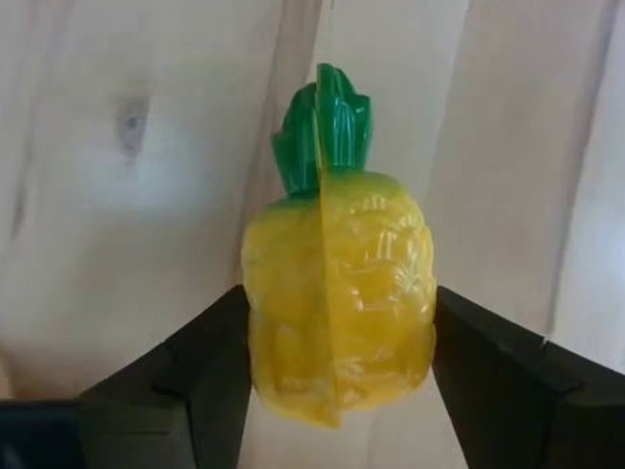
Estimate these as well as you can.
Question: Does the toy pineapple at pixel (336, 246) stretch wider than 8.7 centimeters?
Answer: no

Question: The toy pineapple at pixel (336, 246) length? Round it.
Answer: about 8 centimeters

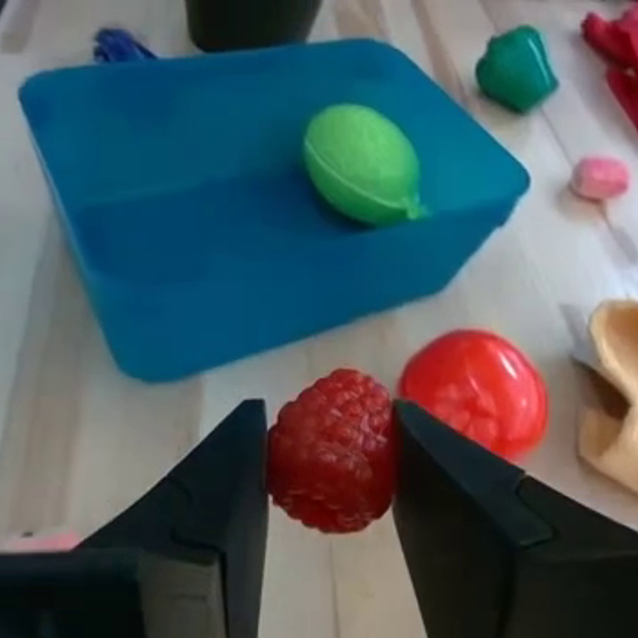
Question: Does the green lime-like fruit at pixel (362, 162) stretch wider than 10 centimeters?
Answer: no

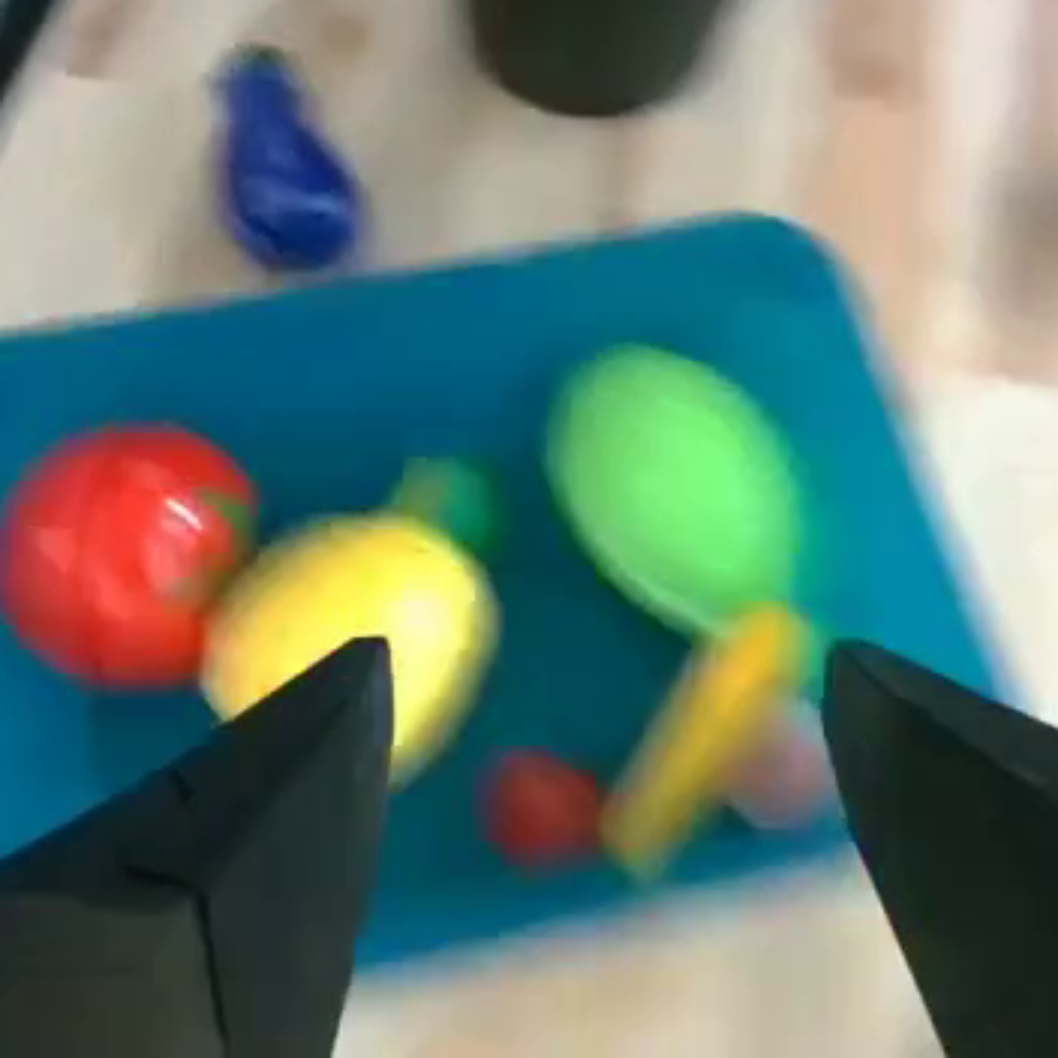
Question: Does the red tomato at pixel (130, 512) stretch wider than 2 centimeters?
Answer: yes

